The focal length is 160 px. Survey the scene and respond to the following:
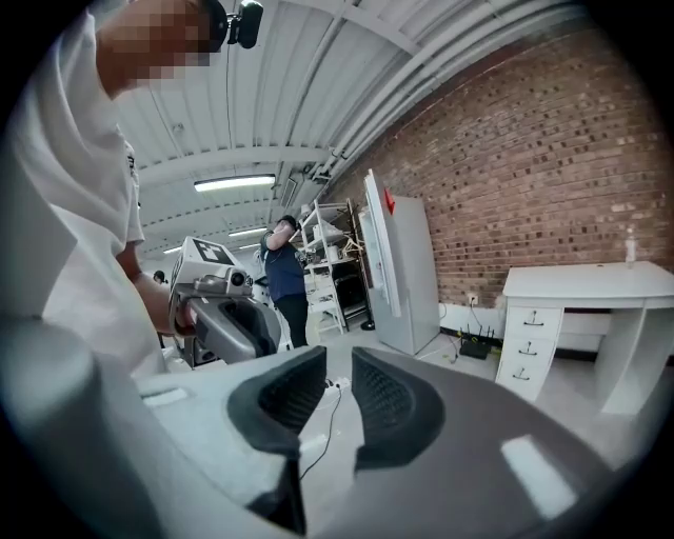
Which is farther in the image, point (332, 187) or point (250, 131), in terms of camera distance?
point (332, 187)

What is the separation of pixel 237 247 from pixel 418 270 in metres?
5.27

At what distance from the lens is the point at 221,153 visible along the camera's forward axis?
1.64 meters

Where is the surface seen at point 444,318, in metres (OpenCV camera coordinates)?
(1.191, 0.557, 1.539)

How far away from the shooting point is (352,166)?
2381mm

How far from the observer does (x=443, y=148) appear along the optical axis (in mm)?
1151

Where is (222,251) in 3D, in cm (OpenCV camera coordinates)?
(-17.5, -2.7, 21.0)

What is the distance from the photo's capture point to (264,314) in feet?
0.57

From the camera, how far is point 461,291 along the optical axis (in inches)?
53.63

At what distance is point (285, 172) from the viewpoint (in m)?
2.77

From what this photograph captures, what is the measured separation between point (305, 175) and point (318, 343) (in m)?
3.00

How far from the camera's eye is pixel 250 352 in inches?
4.11

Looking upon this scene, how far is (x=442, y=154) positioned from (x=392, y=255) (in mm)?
1305

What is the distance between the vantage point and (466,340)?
50.77 inches

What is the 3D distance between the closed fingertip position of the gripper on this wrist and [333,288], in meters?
2.29

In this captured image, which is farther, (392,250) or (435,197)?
(435,197)

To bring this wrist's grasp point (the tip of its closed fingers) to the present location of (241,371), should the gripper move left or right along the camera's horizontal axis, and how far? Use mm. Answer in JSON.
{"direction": "left", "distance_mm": 39}

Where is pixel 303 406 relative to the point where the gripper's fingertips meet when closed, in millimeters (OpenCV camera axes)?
(-14, 31, -29)

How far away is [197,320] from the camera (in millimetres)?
117

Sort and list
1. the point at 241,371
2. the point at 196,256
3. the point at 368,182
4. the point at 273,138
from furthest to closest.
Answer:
the point at 273,138 > the point at 368,182 > the point at 196,256 > the point at 241,371

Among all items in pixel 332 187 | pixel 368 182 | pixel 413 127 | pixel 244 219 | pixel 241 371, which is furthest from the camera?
pixel 244 219

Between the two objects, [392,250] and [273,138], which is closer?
[392,250]

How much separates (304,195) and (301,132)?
1.60 meters

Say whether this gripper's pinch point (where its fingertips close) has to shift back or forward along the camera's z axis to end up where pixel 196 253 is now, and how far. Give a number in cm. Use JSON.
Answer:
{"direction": "forward", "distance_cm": 5.1}

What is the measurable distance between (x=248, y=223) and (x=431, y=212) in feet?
16.26

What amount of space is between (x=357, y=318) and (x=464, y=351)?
1.70m

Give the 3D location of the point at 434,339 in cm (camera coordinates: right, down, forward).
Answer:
(106.3, 78.4, 151.7)
